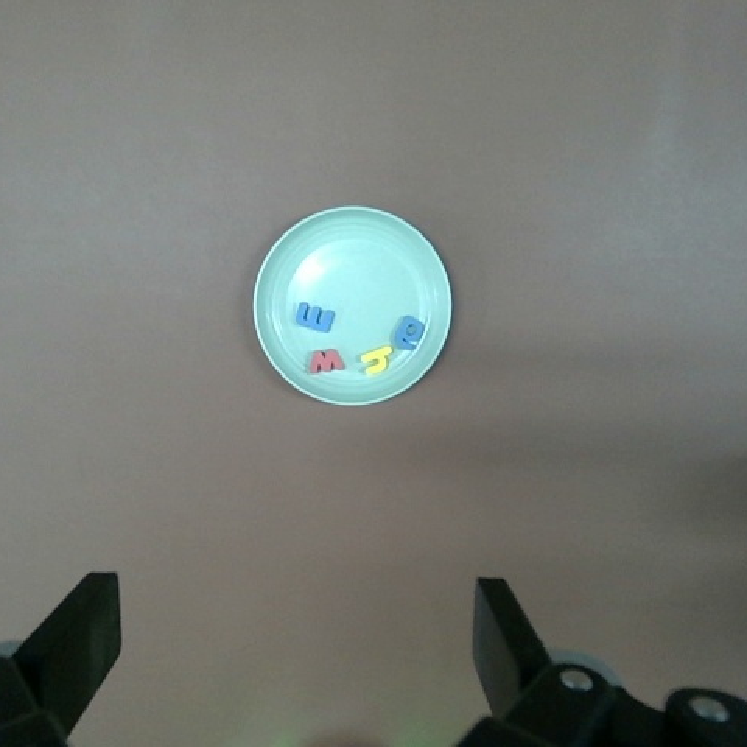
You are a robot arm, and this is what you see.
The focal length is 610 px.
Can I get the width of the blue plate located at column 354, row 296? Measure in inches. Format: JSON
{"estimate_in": 7.8}
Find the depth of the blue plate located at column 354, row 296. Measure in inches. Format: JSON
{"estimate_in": 24.6}
